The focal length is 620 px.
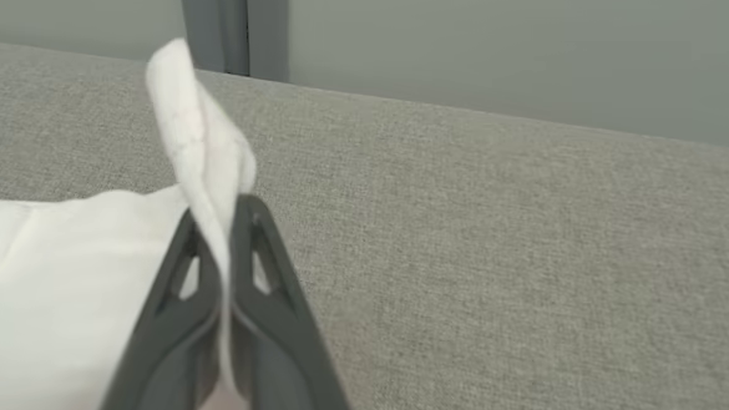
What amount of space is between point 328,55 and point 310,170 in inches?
16.18

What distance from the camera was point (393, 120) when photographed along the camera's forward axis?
0.286 meters

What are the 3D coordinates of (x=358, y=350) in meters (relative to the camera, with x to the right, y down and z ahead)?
(-0.003, 0.047, 0.206)

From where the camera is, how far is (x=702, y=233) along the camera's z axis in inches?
10.30

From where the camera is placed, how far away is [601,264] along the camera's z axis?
0.803 ft

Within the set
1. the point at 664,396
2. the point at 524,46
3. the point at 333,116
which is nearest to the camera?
the point at 664,396

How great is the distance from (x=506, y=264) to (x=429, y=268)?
0.091 feet

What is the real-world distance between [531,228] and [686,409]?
7.3 cm

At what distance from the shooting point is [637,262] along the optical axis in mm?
247

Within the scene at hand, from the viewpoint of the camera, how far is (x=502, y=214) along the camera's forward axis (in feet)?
0.832

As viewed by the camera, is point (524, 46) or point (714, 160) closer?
point (714, 160)

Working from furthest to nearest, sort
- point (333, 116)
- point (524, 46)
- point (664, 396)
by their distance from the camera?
point (524, 46) > point (333, 116) > point (664, 396)

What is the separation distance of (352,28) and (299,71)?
8.0cm

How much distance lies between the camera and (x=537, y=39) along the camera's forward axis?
60.7 centimetres

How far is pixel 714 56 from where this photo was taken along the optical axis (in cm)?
60.9

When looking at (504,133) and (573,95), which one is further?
(573,95)

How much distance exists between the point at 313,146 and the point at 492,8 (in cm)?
37.7

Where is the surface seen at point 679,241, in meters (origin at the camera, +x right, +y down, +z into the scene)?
(0.112, 0.013, 0.258)

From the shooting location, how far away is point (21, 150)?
0.241 metres

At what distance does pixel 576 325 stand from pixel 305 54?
479mm

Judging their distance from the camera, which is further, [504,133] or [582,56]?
[582,56]

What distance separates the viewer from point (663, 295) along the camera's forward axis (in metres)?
0.240

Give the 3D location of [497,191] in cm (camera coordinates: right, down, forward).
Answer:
(5.0, -0.6, 26.2)
